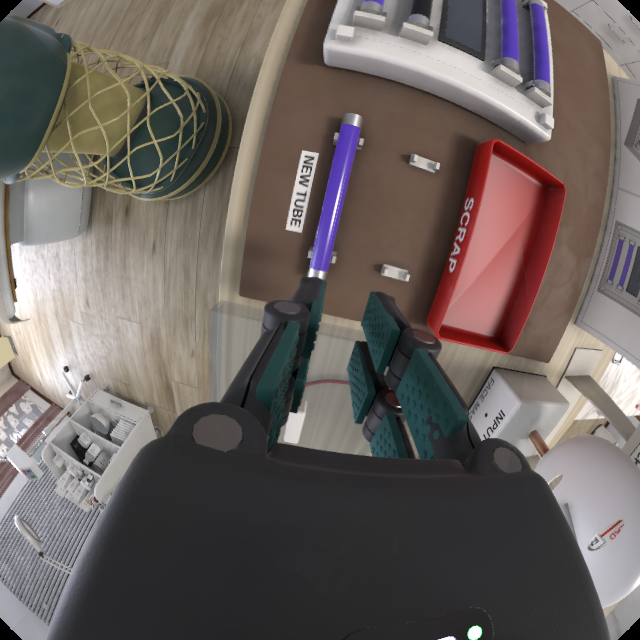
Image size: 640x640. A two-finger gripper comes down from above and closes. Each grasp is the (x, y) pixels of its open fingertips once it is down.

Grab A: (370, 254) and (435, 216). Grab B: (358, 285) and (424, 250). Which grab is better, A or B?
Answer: B

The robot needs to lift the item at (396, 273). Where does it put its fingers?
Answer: [[381, 244], [406, 298]]

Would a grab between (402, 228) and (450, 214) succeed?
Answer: No

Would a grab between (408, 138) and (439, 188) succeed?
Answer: Yes

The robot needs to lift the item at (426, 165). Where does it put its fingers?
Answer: [[397, 168], [446, 159]]

